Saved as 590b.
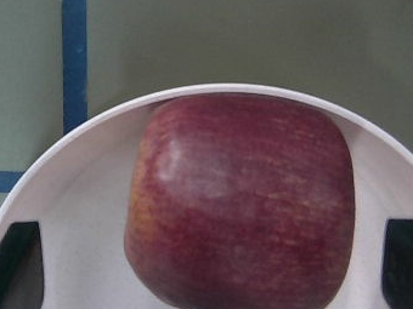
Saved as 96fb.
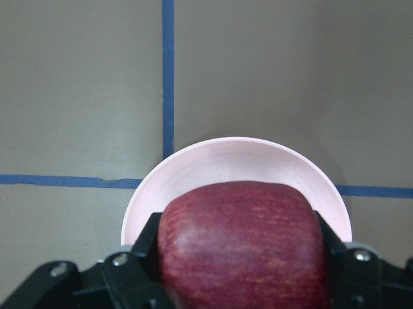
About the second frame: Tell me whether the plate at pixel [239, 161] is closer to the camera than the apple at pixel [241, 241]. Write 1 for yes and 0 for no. 0
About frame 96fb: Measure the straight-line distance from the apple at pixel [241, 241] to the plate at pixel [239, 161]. Best guess: 15.4 cm.
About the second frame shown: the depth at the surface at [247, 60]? That's 25.1 cm.
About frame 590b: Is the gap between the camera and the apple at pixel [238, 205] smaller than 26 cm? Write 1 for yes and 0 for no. 1
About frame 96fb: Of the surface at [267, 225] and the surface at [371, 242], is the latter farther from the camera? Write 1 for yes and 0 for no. 1
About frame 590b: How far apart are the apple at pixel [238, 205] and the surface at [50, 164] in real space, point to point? That's roughly 8.1 cm.
